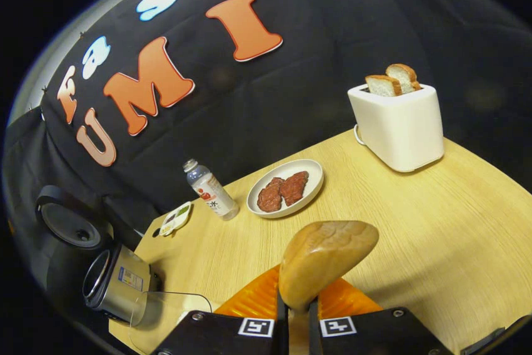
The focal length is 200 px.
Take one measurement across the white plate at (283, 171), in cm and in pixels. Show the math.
Physical size ≈ 20.8 cm
Opposite edges: (248, 208), (322, 171)
Size in the image = √((322 - 248)² + (208 - 171)²) = 83 px
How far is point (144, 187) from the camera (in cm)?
76.5
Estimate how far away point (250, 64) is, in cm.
52.9
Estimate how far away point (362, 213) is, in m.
0.329
